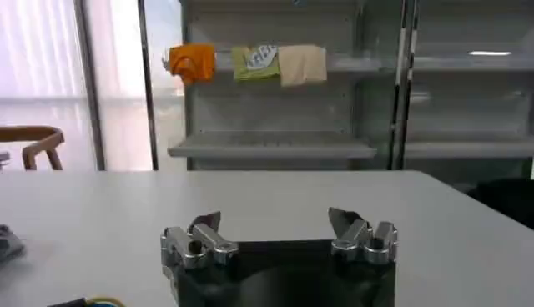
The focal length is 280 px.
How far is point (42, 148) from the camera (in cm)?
137.7
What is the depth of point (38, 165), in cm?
183.0
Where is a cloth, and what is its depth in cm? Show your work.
Location: (301, 58)
Edges: (280, 66), (325, 63)
Apparent size = √((325 - 280)² + (66 - 63)²) = 45 px
Physical size ≈ 18.5 cm
Depth = focal length · physical size / apparent size = 280 · 18.5 / 45 = 115.1 cm
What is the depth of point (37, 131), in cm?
165.6
